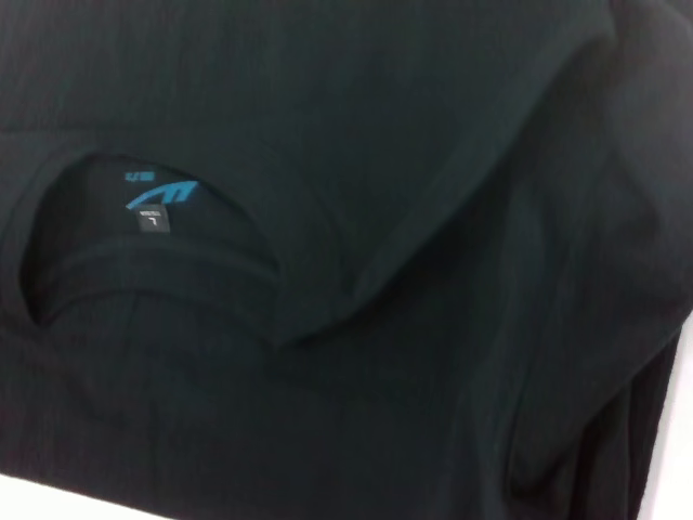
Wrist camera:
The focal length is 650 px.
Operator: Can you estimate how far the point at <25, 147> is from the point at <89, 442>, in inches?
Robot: The distance is about 7.4 inches.
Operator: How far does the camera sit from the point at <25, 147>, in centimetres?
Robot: 38.9 centimetres, roughly.
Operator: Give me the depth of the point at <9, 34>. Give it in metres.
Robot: Depth: 0.444 metres.
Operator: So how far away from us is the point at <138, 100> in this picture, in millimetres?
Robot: 365 millimetres.
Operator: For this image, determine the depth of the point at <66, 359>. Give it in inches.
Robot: I'd say 12.5 inches.
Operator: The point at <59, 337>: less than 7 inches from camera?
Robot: No.
